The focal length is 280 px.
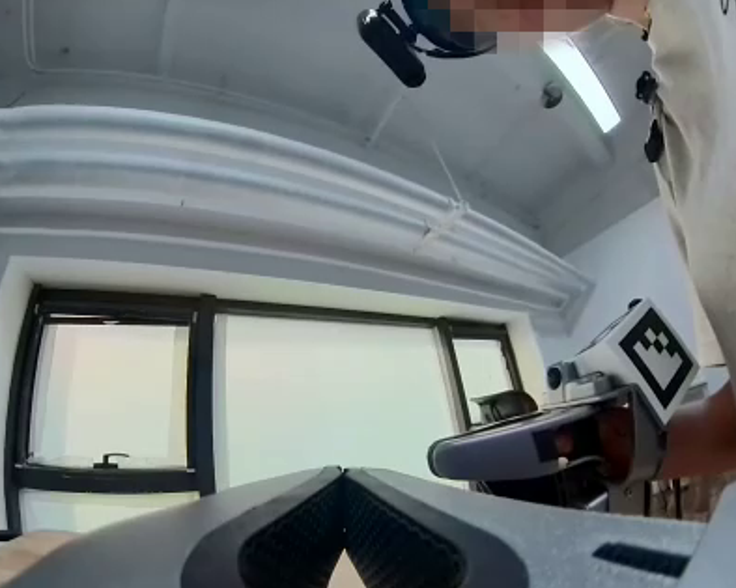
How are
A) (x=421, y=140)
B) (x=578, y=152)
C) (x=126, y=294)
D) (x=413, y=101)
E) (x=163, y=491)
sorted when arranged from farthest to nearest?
(x=578, y=152)
(x=421, y=140)
(x=413, y=101)
(x=126, y=294)
(x=163, y=491)

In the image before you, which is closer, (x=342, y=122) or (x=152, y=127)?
(x=152, y=127)

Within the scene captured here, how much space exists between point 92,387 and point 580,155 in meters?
4.793

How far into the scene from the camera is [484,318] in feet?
8.053

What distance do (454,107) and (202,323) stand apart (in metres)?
2.637

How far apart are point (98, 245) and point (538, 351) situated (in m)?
3.249

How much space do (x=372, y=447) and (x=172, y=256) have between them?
1485mm

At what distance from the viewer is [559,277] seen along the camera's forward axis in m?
2.531

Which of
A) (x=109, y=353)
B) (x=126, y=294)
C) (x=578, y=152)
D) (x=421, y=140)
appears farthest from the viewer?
(x=578, y=152)

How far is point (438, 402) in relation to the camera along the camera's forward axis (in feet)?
6.412

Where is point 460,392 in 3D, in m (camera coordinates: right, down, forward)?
(0.705, 0.730, 1.983)

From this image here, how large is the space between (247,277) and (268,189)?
1.395ft

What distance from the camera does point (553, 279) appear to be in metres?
2.544

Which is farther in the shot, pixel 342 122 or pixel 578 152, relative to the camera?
pixel 578 152

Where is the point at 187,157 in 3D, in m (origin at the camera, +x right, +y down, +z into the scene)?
(-0.684, -0.553, 0.939)

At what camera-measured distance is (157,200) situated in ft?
3.372

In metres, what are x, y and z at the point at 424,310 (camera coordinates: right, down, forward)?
(0.417, 0.119, 2.043)

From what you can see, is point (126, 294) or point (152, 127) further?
point (126, 294)

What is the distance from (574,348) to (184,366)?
3894 mm

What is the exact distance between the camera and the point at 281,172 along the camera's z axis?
1.120 m

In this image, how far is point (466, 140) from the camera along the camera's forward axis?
8.633 feet

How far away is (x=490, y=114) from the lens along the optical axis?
2.402 m

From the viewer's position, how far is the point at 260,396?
52.97 inches
